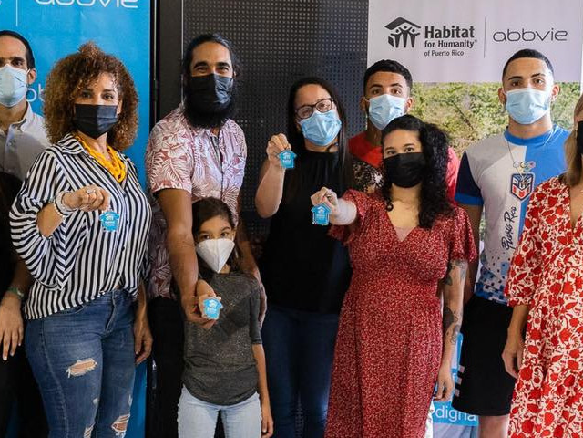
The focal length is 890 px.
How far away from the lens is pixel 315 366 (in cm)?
337

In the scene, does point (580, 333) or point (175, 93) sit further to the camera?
point (175, 93)

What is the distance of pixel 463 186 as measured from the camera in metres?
3.45

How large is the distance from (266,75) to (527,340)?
1.81 m

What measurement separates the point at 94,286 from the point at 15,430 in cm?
140

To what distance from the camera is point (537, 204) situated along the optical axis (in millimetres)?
2938

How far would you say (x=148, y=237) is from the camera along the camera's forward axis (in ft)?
10.1

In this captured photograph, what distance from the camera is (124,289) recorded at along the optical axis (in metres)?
2.87

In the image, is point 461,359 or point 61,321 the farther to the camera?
point 461,359

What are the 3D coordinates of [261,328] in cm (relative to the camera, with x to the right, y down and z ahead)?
(-11, 41, 338)

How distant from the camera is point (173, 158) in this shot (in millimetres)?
3047

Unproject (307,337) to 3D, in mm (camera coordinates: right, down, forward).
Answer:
(58, 443, 3351)

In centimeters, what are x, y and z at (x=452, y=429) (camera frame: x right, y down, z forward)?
(78, 102, 440)

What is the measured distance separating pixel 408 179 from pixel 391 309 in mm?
444

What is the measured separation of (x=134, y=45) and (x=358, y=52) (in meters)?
1.06

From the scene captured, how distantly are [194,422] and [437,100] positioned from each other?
2.00 m

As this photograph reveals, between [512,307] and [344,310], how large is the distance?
25.3 inches

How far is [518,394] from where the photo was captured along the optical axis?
2.90 m

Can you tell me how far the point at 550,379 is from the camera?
2.80 metres

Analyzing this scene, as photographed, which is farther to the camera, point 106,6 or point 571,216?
point 106,6

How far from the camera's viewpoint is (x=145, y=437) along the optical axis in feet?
13.4
